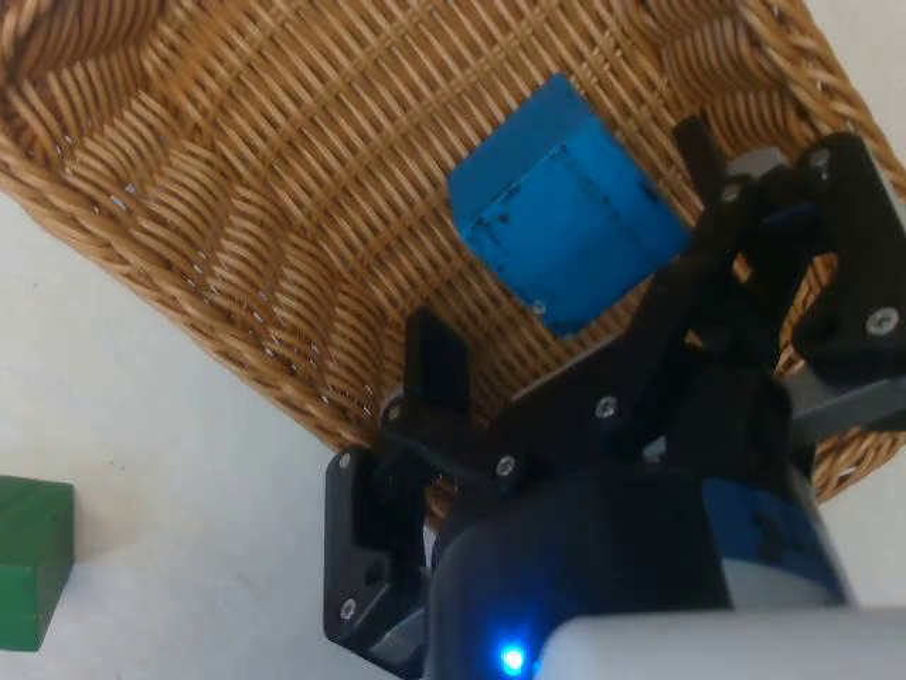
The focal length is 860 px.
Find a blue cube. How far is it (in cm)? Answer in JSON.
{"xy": [552, 201], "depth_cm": 24.1}
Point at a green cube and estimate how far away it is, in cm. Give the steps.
Pixel: (36, 509)
Opposite edges: (36, 480), (36, 650)
Apparent size = 650 - 480 = 170 px
True size ≈ 6.9 cm
Depth = focal length · true size / apparent size = 860 · 6.9 / 170 = 34.9 cm
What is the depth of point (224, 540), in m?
0.39
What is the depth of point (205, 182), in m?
0.27
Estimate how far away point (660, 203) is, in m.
0.24
